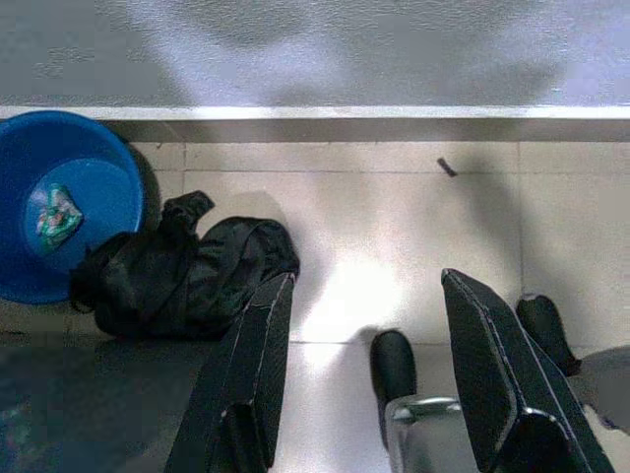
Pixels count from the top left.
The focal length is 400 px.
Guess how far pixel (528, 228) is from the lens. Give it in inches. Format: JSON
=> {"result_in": 26.5}
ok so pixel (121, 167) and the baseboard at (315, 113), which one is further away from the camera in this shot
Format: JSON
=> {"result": "pixel (121, 167)"}
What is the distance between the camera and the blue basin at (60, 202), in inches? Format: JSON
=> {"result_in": 26.1}
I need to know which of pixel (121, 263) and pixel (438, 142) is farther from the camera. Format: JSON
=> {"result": "pixel (438, 142)"}
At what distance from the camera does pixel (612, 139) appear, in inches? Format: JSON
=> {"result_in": 26.6}
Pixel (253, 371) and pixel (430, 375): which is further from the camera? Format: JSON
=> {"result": "pixel (430, 375)"}
